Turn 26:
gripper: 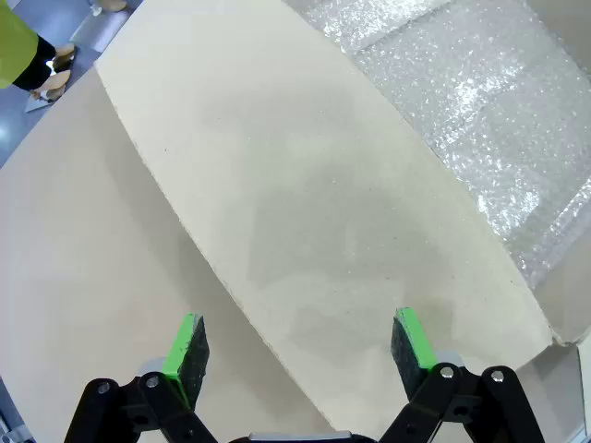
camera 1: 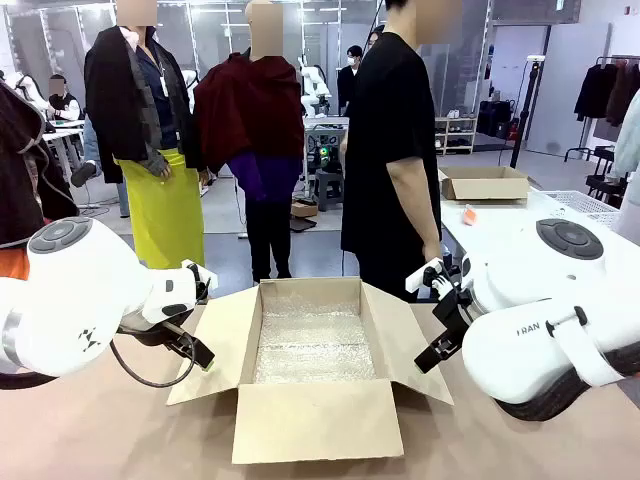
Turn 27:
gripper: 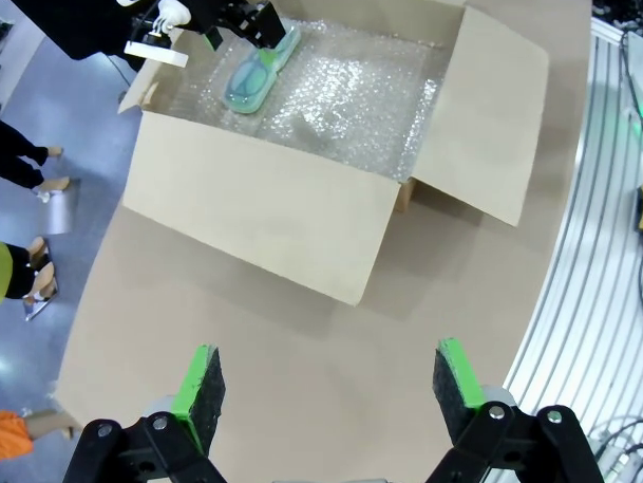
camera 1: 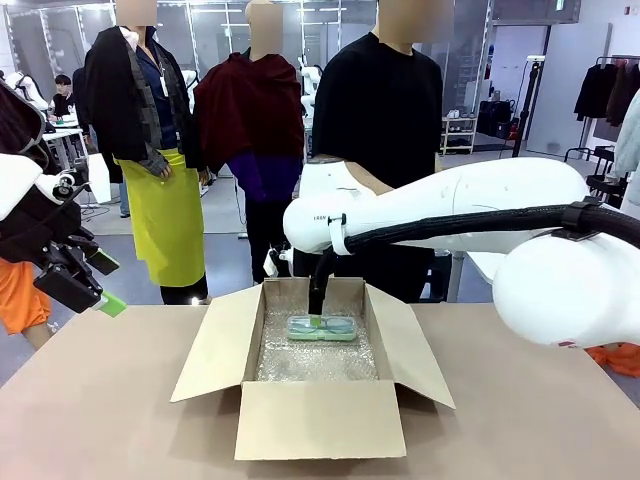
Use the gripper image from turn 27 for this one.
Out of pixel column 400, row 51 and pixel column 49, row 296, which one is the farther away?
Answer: pixel column 49, row 296
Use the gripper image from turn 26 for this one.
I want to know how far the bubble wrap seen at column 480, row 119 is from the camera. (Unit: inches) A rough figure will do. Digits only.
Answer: 9
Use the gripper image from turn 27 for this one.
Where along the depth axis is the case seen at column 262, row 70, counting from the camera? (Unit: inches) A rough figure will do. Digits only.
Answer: 19
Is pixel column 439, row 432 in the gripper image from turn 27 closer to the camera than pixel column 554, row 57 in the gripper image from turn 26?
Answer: nope
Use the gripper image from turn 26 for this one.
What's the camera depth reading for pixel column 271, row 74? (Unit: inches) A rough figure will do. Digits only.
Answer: 6
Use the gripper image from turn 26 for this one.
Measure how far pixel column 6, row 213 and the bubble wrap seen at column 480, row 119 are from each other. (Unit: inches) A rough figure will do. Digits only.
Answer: 19
